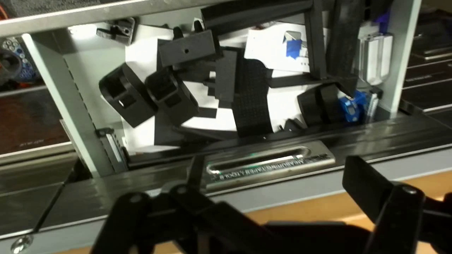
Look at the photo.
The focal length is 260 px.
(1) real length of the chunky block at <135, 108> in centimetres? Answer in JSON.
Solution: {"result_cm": 8.8}
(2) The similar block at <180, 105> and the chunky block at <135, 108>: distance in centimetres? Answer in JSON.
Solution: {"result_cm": 6.5}
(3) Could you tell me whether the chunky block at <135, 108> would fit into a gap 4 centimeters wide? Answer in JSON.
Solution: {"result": false}
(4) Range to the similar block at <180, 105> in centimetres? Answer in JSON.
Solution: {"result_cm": 38.8}
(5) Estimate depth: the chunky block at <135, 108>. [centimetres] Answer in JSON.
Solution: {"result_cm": 37.9}
